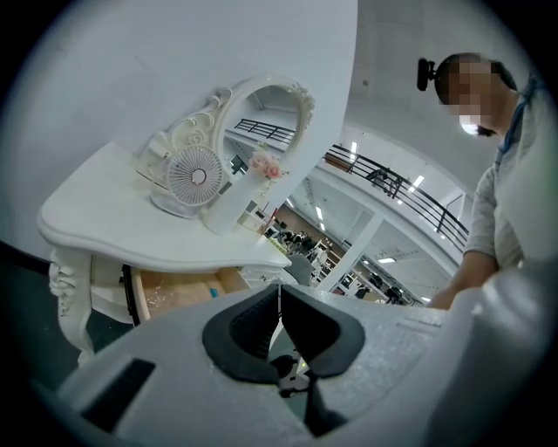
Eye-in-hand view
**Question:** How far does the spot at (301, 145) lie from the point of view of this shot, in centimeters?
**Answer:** Around 82.0 cm.

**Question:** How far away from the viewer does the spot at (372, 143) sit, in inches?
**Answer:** Around 134.1 in.

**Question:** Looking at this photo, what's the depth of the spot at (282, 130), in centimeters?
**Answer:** Around 434.5 cm.

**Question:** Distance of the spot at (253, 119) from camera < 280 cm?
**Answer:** No.

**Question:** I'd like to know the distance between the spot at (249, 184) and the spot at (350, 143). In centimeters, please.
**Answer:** Around 521.5 cm.

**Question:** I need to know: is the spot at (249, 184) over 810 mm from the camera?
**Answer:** No.

